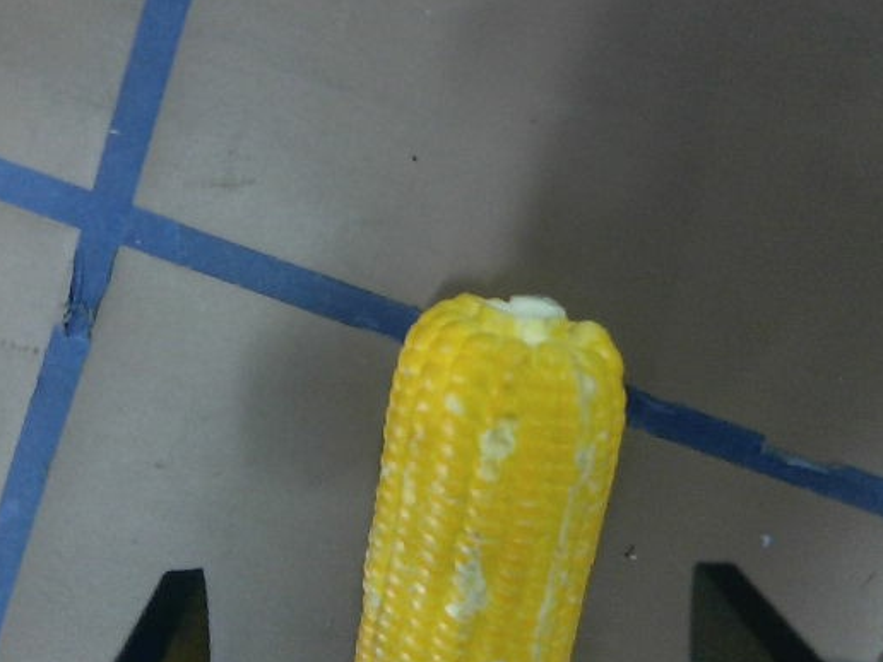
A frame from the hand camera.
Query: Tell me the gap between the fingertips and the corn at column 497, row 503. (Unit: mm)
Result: 20 mm.
